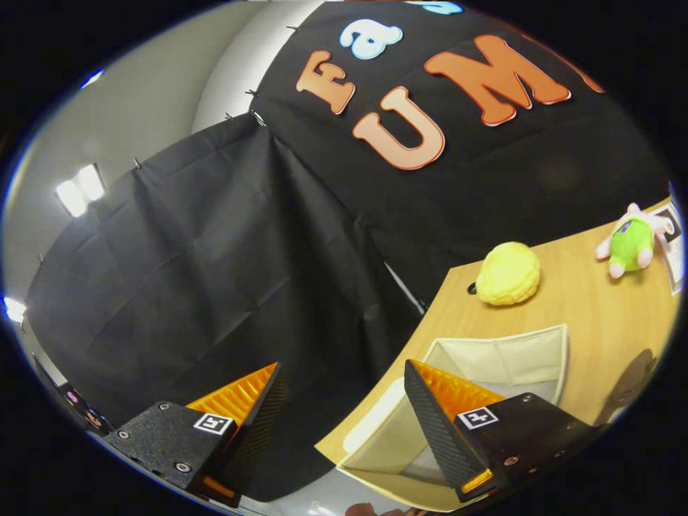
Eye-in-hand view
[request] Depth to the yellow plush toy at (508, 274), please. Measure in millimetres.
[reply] 389 millimeters
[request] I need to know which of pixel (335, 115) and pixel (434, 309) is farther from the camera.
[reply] pixel (335, 115)
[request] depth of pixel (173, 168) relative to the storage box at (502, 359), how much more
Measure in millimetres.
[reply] 618 millimeters
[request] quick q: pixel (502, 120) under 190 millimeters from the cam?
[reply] no
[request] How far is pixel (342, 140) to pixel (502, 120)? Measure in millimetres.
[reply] 617 millimeters
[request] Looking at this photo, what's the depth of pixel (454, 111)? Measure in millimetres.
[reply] 491 millimeters
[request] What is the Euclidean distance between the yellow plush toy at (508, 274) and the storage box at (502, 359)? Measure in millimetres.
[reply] 257 millimeters
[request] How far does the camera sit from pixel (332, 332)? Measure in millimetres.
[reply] 838 millimeters
